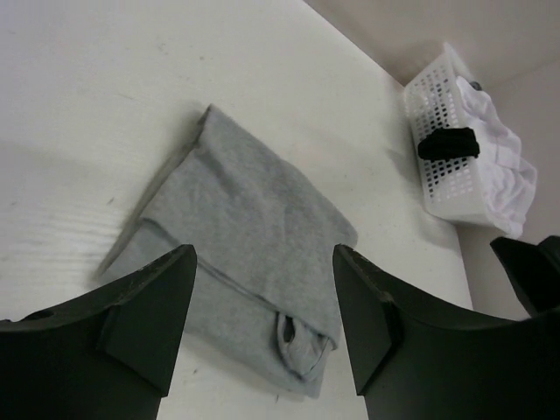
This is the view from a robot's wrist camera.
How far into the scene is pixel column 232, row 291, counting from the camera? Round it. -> It's roughly 11 inches from the lens.
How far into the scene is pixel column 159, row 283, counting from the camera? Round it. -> It's roughly 4 inches from the lens.
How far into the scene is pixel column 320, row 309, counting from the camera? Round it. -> It's roughly 13 inches from the lens.
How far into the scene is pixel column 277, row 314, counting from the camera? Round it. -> It's roughly 11 inches from the lens.
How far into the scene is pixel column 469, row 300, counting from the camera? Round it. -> It's roughly 27 inches from the lens.
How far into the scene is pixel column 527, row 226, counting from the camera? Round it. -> It's roughly 27 inches from the lens.
